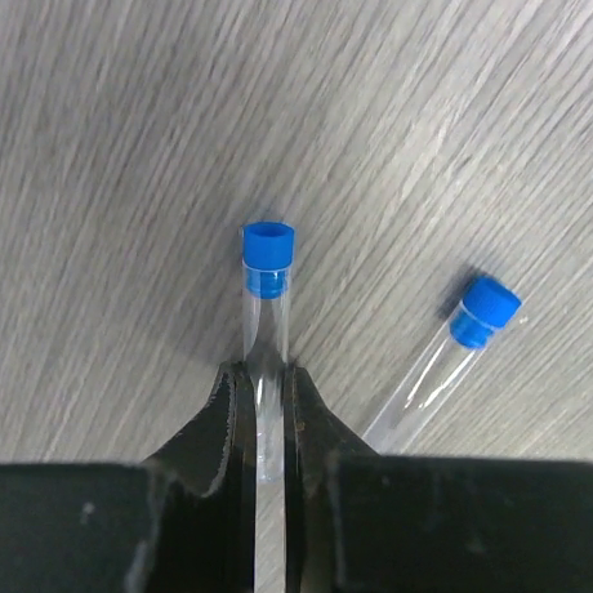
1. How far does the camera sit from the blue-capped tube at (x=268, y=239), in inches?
Roughly 4.8 in.
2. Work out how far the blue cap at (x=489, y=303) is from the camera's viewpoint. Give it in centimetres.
It's 12.9 cm away.
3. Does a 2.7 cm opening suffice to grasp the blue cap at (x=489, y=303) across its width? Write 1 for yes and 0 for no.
1
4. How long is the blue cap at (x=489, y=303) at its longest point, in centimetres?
1.8 cm end to end.
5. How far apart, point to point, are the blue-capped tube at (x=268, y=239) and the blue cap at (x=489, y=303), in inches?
It comes to 2.3 in.
